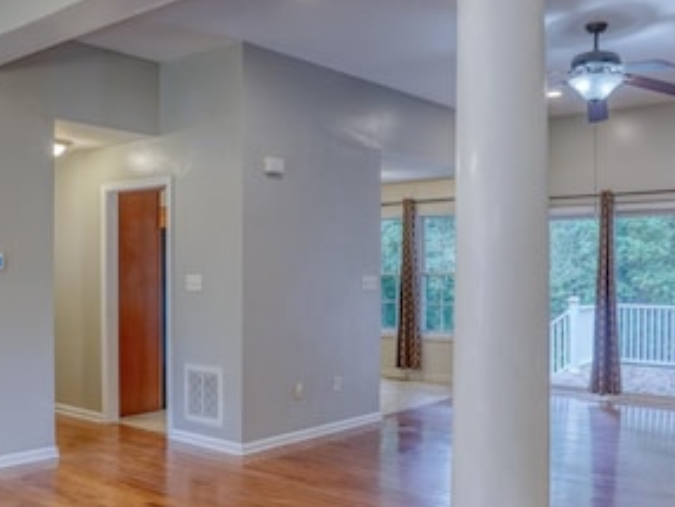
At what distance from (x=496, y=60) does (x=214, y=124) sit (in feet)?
12.0

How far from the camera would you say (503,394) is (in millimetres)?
2188

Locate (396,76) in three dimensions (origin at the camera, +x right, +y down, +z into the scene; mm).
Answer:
(477, -1476, 6468)

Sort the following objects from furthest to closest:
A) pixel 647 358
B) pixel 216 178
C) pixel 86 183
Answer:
pixel 647 358
pixel 86 183
pixel 216 178

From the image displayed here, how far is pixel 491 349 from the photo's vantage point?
2200mm

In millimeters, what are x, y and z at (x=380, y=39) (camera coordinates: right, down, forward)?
(280, -1486, 5355)

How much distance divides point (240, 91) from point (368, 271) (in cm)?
200

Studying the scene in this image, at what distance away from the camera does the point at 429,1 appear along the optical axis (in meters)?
4.63

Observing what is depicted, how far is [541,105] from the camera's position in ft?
7.41

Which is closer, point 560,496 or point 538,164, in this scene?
point 538,164

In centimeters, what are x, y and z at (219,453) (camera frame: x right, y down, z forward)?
(-86, 145, 537)

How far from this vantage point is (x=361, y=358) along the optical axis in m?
6.48

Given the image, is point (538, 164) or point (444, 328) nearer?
point (538, 164)

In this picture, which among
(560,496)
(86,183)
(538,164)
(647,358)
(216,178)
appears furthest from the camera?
(647,358)

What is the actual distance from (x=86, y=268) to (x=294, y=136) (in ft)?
7.38

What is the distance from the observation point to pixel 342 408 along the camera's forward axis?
6.27 meters

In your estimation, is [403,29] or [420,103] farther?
[420,103]

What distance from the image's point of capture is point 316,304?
6028mm

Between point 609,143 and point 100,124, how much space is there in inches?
207

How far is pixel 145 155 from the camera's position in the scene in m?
6.06

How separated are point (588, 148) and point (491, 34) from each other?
6425 mm

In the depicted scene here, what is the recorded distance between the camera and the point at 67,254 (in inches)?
263

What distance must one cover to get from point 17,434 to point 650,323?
677 cm
